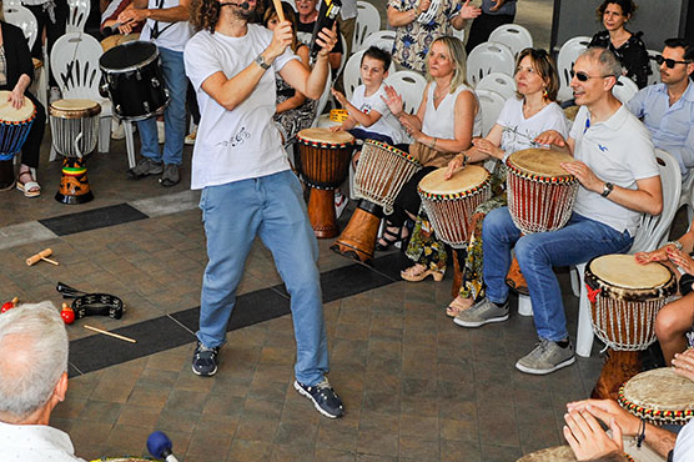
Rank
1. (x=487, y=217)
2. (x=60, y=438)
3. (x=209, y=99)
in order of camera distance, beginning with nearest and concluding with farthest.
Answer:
1. (x=60, y=438)
2. (x=209, y=99)
3. (x=487, y=217)

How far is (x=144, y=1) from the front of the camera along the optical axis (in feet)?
25.7

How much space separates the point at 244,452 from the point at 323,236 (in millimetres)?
2553

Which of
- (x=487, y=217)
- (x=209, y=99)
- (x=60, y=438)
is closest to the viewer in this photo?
(x=60, y=438)

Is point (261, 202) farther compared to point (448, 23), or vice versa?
point (448, 23)

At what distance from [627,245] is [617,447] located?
105 inches

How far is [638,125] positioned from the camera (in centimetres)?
522

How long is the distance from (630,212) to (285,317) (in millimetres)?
1690

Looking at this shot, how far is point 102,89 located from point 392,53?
79.2 inches

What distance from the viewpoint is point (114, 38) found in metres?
8.04

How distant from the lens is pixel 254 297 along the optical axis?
5872mm

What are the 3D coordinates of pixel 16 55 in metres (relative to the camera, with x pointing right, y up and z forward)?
(-2.10, 1.12, 7.17)

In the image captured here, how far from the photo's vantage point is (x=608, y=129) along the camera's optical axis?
206 inches

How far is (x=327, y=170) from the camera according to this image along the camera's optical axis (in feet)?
21.4

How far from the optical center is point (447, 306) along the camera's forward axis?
19.5 ft

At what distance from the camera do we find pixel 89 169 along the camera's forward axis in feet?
26.0

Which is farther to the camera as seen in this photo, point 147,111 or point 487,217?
point 147,111

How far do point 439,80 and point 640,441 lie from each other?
10.5 feet

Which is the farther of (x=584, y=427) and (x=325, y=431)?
(x=325, y=431)

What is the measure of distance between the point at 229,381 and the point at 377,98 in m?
2.19

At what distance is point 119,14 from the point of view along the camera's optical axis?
7749 mm

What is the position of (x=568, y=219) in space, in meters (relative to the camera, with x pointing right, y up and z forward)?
(1.00, 0.05, 5.35)

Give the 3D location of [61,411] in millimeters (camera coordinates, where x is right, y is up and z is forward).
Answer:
(-1175, -744, 4627)
